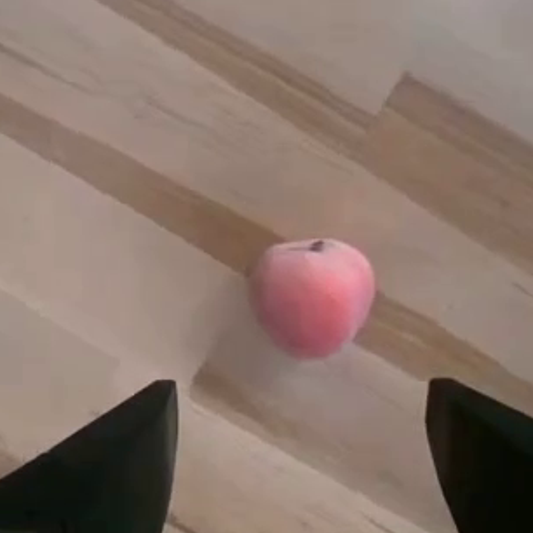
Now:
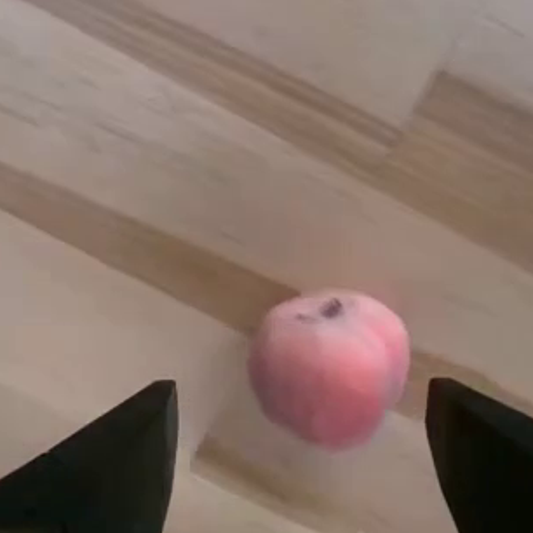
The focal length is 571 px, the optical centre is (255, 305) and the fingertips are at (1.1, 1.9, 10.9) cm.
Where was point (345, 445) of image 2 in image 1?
[323, 361]
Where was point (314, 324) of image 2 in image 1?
[303, 253]
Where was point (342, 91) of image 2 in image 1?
[331, 84]
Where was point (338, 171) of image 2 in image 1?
[325, 146]
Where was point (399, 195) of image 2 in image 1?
[370, 167]
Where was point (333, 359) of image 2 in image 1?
[318, 282]
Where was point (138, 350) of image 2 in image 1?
[154, 286]
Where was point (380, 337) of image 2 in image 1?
[354, 268]
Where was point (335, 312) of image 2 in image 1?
[320, 248]
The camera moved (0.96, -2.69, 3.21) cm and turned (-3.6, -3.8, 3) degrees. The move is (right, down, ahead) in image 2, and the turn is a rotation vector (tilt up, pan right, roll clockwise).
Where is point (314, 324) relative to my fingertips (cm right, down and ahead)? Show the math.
In image 1: (303, 253)
Lens distortion: small
With the camera's turn undone = (303, 253) rotated by (3.6, 3.8, -3) degrees = (338, 213)
Disparity in y = 213 - 324 = -111 px
Pixels from centre = 213 - 305 = -92 px
Depth = (focal length × move down - pixels from centre × move ahead) / disparity = (571 × (-2.69) - (-92) × 3.21) / (-111) = (-1535.99 - (-295.32)) / (-111) = -1240.67 / (-111) = 11.2 cm
Right of the camera = (x - centre x) × depth / focal length = (314 - 255) × 11.2 / 571 = 1.2 cm
Down from the camera = (y - centre y) × depth / focal length = (324 - 305) × 11.2 / 571 = 0.4 cm
Offset = (right, down, depth) - fingertips = (1.2, 0.4, 11.2) - (1.1, 1.9, 10.9) = (0.1, -1.5, 0.3) cm
Would the fingertips close on that exact spot? maybe
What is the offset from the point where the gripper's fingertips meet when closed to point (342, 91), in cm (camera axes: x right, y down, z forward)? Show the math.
In image 1: (331, 84)
Lens distortion: small
With the camera's turn undone = (331, 84) rotated by (3.6, 3.8, -3) degrees = (359, 34)
Disparity in y = 34 - 91 = -57 px
Pixels from centre = 34 - 305 = -271 px
Depth = (focal length × move down - pixels from centre × move ahead) / disparity = (571 × (-2.69) - (-271) × 3.21) / (-57) = (-1535.99 - (-869.91)) / (-57) = -666.08 / (-57) = 11.7 cm
Right of the camera = (x - centre x) × depth / focal length = (342 - 255) × 11.7 / 571 = 1.8 cm
Down from the camera = (y - centre y) × depth / focal length = (91 - 305) × 11.7 / 571 = -4.4 cm
Offset = (right, down, depth) - fingertips = (1.8, -4.4, 11.7) - (1.1, 1.9, 10.9) = (0.7, -6.3, 0.8) cm
Would the fingertips close on that exact spot? no
